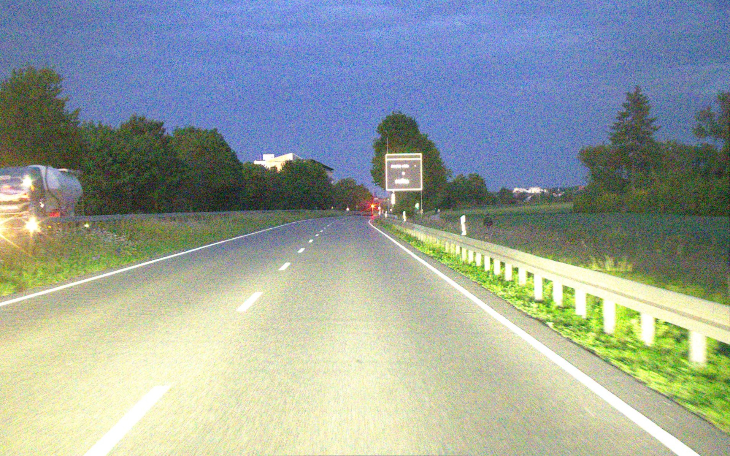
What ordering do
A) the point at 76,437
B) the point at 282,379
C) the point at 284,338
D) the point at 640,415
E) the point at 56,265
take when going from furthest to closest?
the point at 56,265, the point at 284,338, the point at 282,379, the point at 640,415, the point at 76,437

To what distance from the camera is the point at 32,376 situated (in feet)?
38.3

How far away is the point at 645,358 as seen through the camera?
12946 millimetres

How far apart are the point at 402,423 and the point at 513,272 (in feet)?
62.2

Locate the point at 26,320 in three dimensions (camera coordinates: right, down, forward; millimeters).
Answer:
(-4336, 1245, 16781)

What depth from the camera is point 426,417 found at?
9.43 m

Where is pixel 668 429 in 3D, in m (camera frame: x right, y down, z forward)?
(2.13, 1.42, 9.05)

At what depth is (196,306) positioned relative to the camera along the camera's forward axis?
64.0 feet

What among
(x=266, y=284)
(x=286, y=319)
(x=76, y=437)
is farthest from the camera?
(x=266, y=284)

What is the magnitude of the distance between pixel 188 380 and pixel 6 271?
11862mm

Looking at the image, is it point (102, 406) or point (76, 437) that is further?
point (102, 406)

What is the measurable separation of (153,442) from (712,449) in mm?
3598

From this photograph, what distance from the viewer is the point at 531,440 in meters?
8.56

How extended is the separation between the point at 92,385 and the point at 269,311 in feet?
26.2

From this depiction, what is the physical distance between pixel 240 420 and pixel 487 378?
2.95m

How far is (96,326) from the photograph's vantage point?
53.1 feet

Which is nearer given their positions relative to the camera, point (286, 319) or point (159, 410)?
point (159, 410)

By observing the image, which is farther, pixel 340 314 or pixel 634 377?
pixel 340 314

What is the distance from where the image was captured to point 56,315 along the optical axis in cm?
1762

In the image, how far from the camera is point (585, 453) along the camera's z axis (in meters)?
8.21

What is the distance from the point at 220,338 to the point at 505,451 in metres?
7.33

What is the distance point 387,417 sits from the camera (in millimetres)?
9473

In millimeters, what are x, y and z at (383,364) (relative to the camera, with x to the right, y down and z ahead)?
(201, 1363, 12635)
